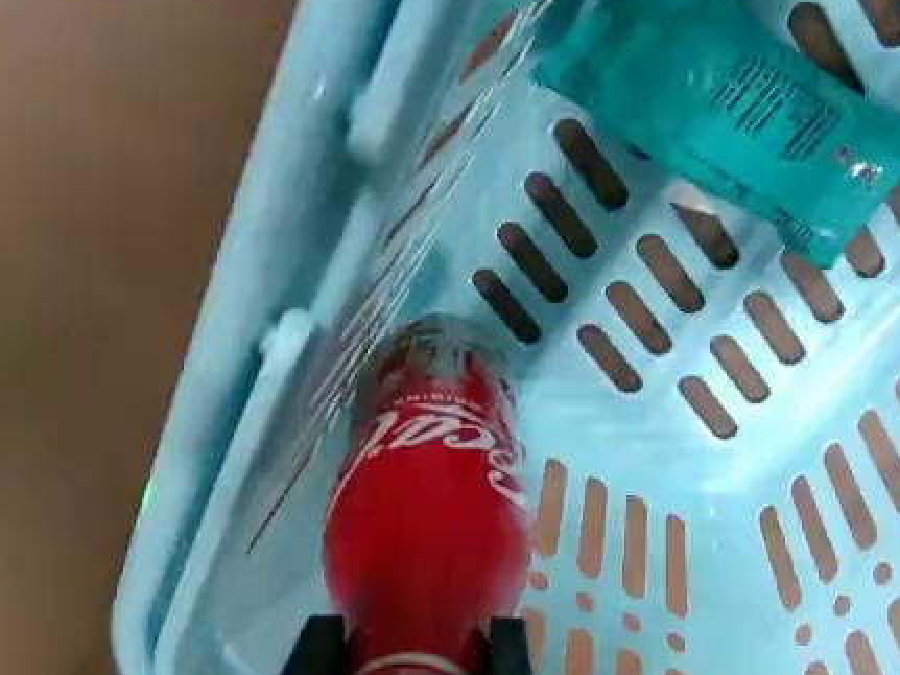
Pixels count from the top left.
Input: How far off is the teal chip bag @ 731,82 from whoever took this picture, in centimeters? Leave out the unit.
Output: 25.3
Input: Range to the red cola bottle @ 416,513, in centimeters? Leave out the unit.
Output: 16.8
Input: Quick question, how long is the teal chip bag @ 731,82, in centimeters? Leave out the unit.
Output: 11.5
